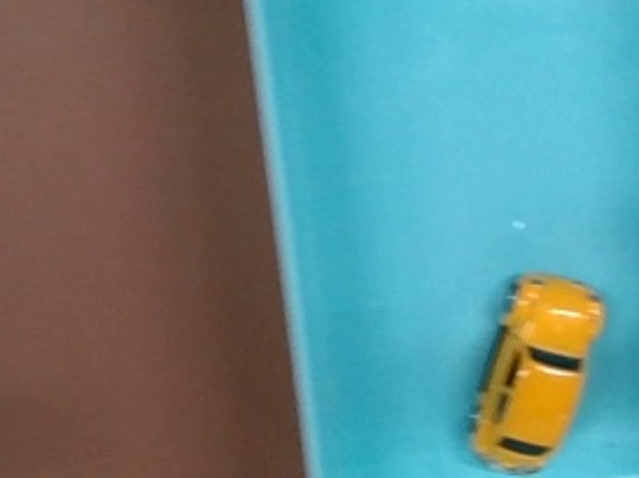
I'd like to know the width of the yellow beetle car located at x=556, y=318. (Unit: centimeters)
about 4.8 cm
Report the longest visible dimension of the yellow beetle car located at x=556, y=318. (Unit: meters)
about 0.104 m
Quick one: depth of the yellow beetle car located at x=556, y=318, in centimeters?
about 46.1 cm
